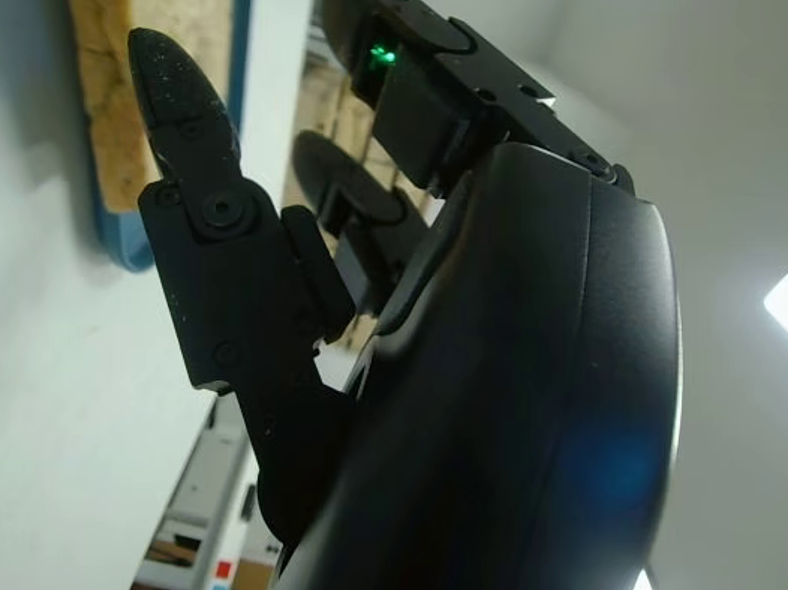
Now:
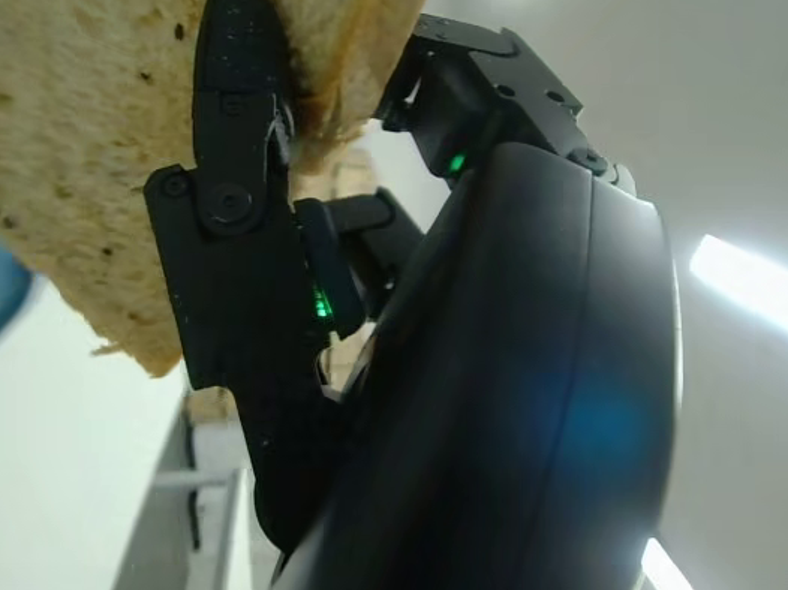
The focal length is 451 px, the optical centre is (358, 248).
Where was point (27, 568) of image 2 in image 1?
[155, 395]
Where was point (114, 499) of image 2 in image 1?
hidden
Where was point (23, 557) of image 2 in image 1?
[155, 386]
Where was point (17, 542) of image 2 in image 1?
[155, 373]
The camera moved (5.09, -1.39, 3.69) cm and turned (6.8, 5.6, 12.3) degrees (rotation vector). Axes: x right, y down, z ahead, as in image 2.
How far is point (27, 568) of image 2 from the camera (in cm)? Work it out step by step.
Match in image 1: (155, 395)
Lens distortion: too large to triangulate
Depth by eye ≈ 27.5 cm
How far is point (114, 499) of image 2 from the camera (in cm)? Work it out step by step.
Match in image 1: hidden, so can't triangulate
Depth by eye ≈ 40.5 cm
